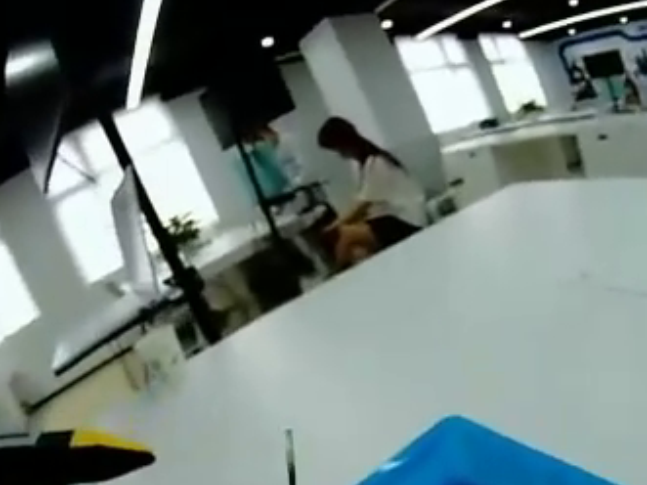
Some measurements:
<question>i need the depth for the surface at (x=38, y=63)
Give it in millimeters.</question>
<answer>557 mm</answer>
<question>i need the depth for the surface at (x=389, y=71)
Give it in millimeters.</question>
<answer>4090 mm</answer>
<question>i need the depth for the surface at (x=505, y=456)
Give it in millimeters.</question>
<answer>184 mm</answer>
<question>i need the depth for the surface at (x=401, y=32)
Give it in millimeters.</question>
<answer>5157 mm</answer>
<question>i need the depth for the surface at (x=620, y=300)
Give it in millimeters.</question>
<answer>357 mm</answer>
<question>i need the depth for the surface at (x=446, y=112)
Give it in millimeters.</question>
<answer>5402 mm</answer>
